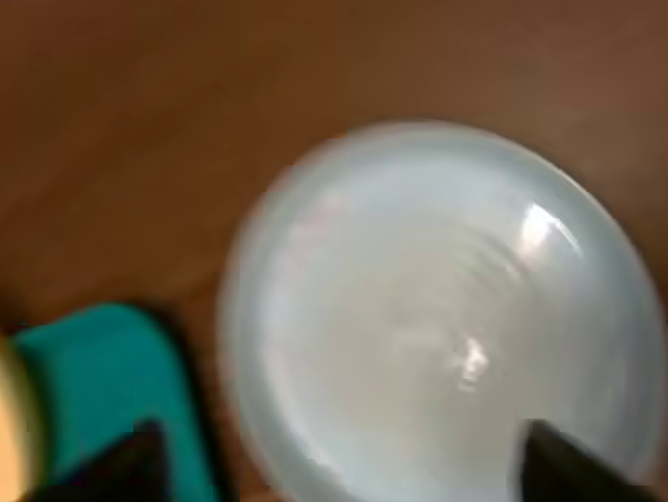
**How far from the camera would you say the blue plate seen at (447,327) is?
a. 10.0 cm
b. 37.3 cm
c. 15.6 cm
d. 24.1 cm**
d.

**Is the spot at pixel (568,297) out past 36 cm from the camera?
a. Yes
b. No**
b.

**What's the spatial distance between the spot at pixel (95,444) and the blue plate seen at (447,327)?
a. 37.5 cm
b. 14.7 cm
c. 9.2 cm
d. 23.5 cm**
d.

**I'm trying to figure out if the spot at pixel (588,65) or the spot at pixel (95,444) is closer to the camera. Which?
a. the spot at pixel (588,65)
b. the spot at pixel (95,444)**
a.

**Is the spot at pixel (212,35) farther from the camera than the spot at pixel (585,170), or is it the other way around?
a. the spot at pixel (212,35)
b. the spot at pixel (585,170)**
a.

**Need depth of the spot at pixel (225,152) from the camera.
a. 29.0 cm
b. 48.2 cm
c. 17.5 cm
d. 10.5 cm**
a.

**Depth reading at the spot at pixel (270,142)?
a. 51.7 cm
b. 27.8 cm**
b.

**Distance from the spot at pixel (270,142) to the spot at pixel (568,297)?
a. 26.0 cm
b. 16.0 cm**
b.

